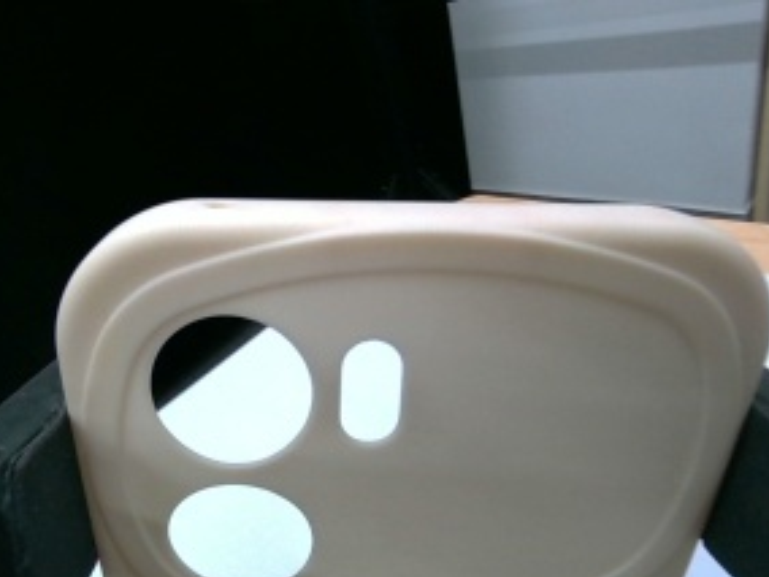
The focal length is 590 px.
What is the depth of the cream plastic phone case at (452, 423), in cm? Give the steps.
Actual size ≈ 8.0 cm
Endpoints: (74, 423), (737, 423)
Apparent size = 737 - 74 = 663 px
Depth = focal length · actual size / apparent size = 590 · 8.0 / 663 = 7.1 cm
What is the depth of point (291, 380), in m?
0.43
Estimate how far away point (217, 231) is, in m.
0.06
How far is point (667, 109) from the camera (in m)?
1.33
